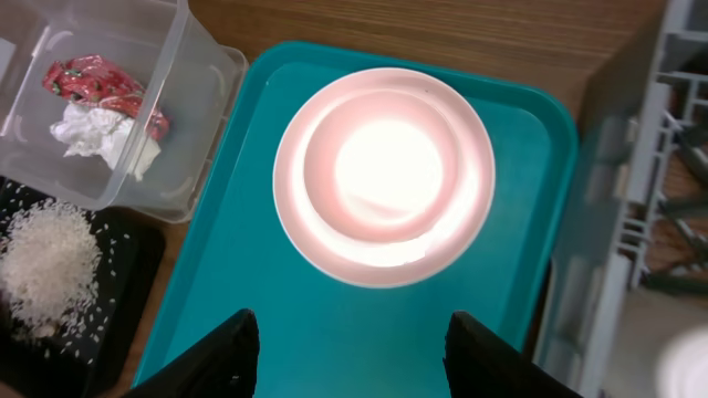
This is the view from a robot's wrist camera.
How far sideways must you move the gripper to be aligned with the shallow black rectangular plastic tray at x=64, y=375? (Unit: millimetres) Just the number. Count right as positive.
-300
how far left-right is the white bowl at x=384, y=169 relative to the hand
(Unit: millimetres) Just the number. Count right as positive.
+28
What left-right and up-down translation of the end effector aligns it with the red wrapper, leaving depth alone? (Unit: millimetres) Just the number. Use signs: + is right and up.
(-281, +29)
What's the along-axis gap between the gripper tips and the shallow black rectangular plastic tray? (Unit: millimetres) Just the number.
186
From the tips of the fingers, how far forward along the approach axis is the red wrapper? (Unit: millimetres) Just the number.
319
